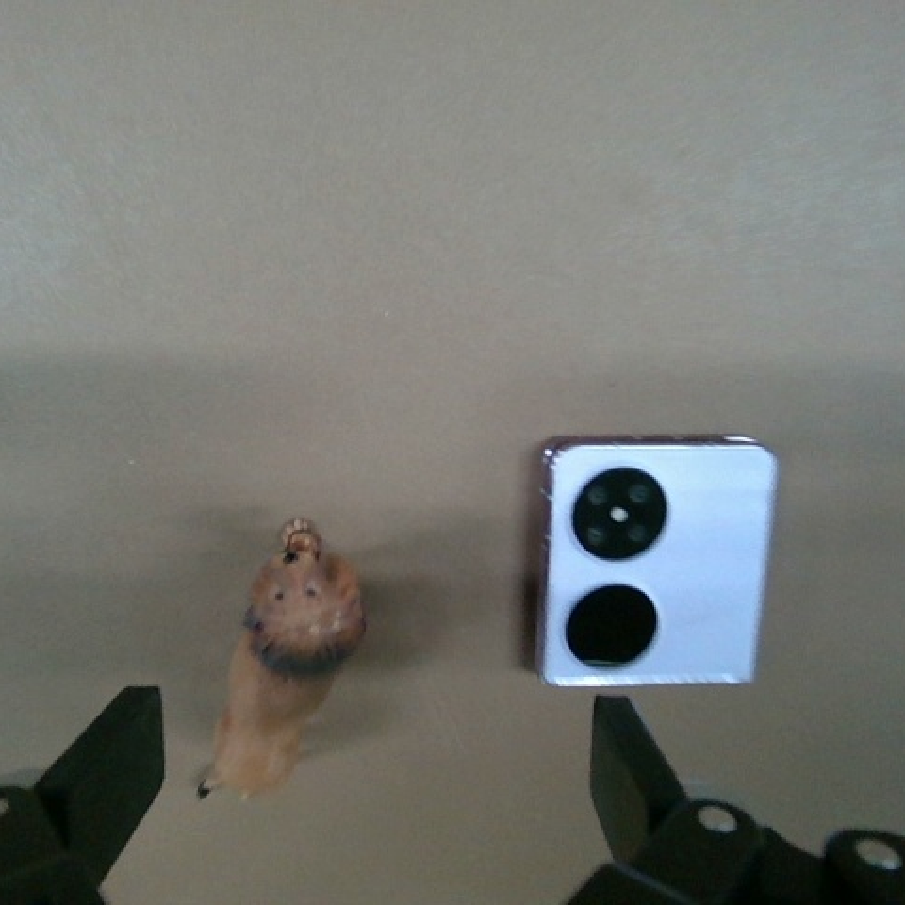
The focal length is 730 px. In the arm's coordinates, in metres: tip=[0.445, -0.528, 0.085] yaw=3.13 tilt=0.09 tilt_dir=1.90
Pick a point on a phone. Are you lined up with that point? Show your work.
Phone: pixel (655, 560)
Going straight down, the gripper lands at: (386, 595)
Gap right in the image: about 0.088 m
Gap up in the image: about 0.016 m
Image right, in the arm's axes = (cos(yaw), sin(yaw)) = (cos(3.13), sin(3.13)) = (-1.000, 0.012)
Image up, in the arm's axes = (-sin(yaw), cos(yaw)) = (-0.012, -1.000)
Move = gap right * image right + gap up * image up = 0.088 * (-1.000, 0.012) + 0.016 * (-0.012, -1.000) = (-0.088, -0.015) m
Target = tip + move = (0.445, -0.528) + (-0.088, -0.015) = (0.357, -0.543) m
Length of the move = sqrt((-0.088)^2 + (-0.015)^2) = 0.089 m
Lined up (within 0.02 m)? 0.089 >= 0.02, so no
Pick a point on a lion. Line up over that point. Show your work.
Lion: pixel (285, 660)
Going straight down, the gripper lands at: (386, 595)
Gap right in the image: about -0.023 m
Gap up in the image: about 0.010 m (as if seen from straight overhead; perspective puts the point's pixel below the landing spot)
Image right, in the arm's axes = (cos(yaw), sin(yaw)) = (cos(3.13), sin(3.13)) = (-1.000, 0.012)
Image up, in the arm's axes = (-sin(yaw), cos(yaw)) = (-0.012, -1.000)
Move = gap right * image right + gap up * image up = -0.023 * (-1.000, 0.012) + 0.010 * (-0.012, -1.000) = (0.023, -0.010) m
Target = tip + move = (0.445, -0.528) + (0.023, -0.010) = (0.468, -0.538) m
Length of the move = sqrt(0.023^2 + (-0.010)^2) = 0.025 m
Lined up already (within 0.02 m)? 0.025 >= 0.02, so no
